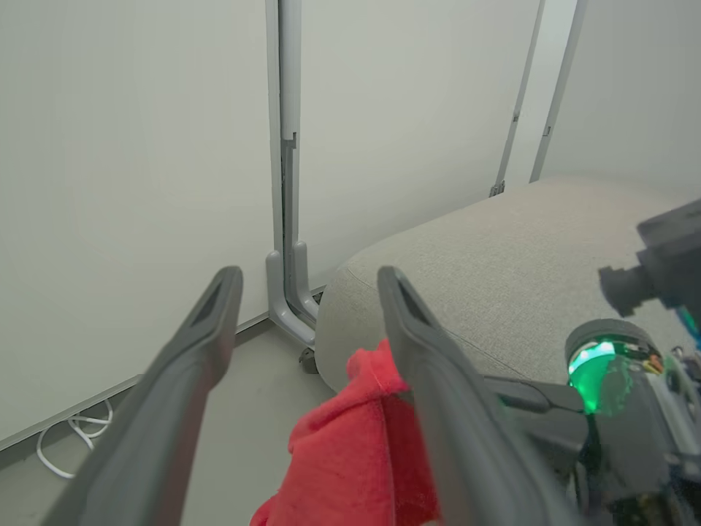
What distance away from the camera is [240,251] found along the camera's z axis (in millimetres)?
750

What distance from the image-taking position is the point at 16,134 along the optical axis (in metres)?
0.41

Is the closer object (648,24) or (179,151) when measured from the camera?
(179,151)

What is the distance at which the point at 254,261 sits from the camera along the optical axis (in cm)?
78.9

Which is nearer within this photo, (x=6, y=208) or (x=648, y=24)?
(x=6, y=208)

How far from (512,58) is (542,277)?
1.11m

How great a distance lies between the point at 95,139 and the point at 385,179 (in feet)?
2.35

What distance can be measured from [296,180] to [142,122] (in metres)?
0.34

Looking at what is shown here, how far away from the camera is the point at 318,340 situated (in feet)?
2.14

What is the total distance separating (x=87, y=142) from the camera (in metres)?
0.47

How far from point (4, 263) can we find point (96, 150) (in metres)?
0.21

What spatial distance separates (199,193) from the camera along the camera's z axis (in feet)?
2.08

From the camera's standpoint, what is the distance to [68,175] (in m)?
0.47

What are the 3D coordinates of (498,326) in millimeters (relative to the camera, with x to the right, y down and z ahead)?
(178, 77, 446)

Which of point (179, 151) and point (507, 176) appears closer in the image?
point (179, 151)

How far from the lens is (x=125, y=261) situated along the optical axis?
0.58 meters

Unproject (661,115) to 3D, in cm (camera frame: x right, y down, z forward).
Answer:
(97.0, -45.9, 112.7)
